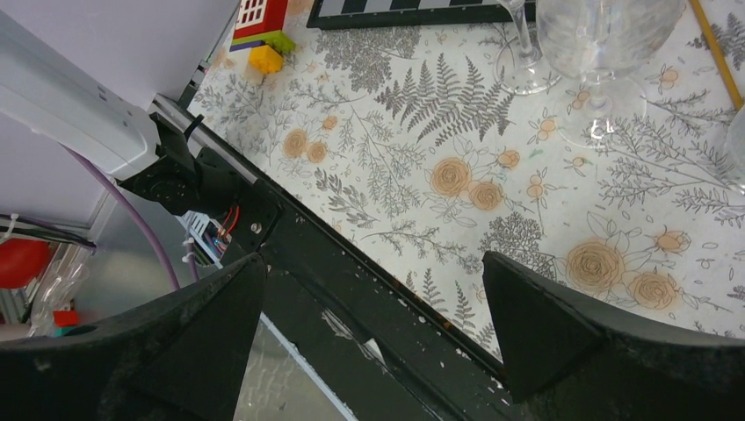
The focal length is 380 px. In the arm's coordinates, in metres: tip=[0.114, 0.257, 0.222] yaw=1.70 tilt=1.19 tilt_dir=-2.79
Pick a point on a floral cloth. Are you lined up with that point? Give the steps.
Floral cloth: pixel (428, 160)
Going straight down, the gripper lands at: (499, 289)
Gap right in the image ≈ -0.059 m
Gap up in the image ≈ 0.133 m
Image right, in the arm's axes = (cos(yaw), sin(yaw)) = (cos(1.70), sin(1.70)) = (-0.129, 0.992)
Image up, in the arm's axes = (-sin(yaw), cos(yaw)) = (-0.992, -0.129)
Move = gap right × image right + gap up × image up = -0.059 × (-0.129, 0.992) + 0.133 × (-0.992, -0.129) = (-0.124, -0.076) m
Target = tip + move = (0.114, 0.257) + (-0.124, -0.076) = (-0.010, 0.181) m
Distance to move = √((-0.124)² + (-0.076)²) = 0.145 m
Lined up (within 0.02 m)? 0.145 ≥ 0.02, so no
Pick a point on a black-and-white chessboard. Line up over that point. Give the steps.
Black-and-white chessboard: pixel (335, 17)
Going straight down, the gripper lands at: (499, 289)
Gap right in the image ≈ -0.161 m
Gap up in the image ≈ 0.334 m
Image right, in the arm's axes = (cos(yaw), sin(yaw)) = (cos(1.70), sin(1.70)) = (-0.129, 0.992)
Image up, in the arm's axes = (-sin(yaw), cos(yaw)) = (-0.992, -0.129)
Move = gap right × image right + gap up × image up = -0.161 × (-0.129, 0.992) + 0.334 × (-0.992, -0.129) = (-0.311, -0.203) m
Target = tip + move = (0.114, 0.257) + (-0.311, -0.203) = (-0.197, 0.054) m
Distance to move = √((-0.311)² + (-0.203)²) = 0.371 m
Already lined up (within 0.02 m)? 0.371 ≥ 0.02, so no
